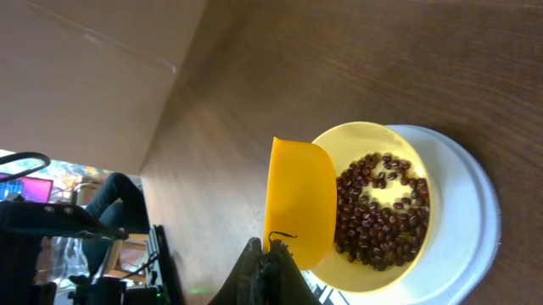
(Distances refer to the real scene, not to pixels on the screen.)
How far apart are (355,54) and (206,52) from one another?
0.496 meters

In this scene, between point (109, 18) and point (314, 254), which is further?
point (109, 18)

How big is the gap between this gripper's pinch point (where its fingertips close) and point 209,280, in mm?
427

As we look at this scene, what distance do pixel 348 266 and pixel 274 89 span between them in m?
0.306

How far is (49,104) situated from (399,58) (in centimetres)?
92.6

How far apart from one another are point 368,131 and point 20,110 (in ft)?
3.170

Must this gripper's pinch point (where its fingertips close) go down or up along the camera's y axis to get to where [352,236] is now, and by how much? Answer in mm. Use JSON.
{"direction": "down", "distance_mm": 36}

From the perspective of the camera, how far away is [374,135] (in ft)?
0.683

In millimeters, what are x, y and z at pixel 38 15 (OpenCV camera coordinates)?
(-584, -346, 692)

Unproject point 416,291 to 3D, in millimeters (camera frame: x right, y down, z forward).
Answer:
(104, 99, 193)

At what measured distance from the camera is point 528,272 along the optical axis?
179mm

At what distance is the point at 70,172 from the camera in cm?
223.4

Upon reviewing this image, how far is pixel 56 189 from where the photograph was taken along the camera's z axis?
2.102 m

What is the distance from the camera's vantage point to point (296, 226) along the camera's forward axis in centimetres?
11.4

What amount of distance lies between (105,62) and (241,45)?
1.548 feet

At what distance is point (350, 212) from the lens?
237 millimetres

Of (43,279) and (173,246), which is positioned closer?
(43,279)

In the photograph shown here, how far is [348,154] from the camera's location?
9.57 inches

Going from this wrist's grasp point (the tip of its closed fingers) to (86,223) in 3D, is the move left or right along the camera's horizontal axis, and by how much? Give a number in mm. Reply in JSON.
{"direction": "left", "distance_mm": 153}

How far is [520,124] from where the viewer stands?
199mm

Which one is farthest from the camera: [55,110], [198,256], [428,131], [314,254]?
[55,110]

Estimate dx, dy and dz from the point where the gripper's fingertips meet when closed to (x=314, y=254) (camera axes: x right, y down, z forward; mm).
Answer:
(19, 8, 21)

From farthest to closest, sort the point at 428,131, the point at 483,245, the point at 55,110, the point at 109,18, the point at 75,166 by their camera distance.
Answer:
1. the point at 75,166
2. the point at 55,110
3. the point at 109,18
4. the point at 428,131
5. the point at 483,245

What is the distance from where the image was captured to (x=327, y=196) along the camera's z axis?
121mm

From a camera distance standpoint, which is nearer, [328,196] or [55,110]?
[328,196]

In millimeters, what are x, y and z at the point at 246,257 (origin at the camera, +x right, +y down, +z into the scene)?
(-6, 30, 77)

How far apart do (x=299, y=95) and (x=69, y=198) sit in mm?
2378
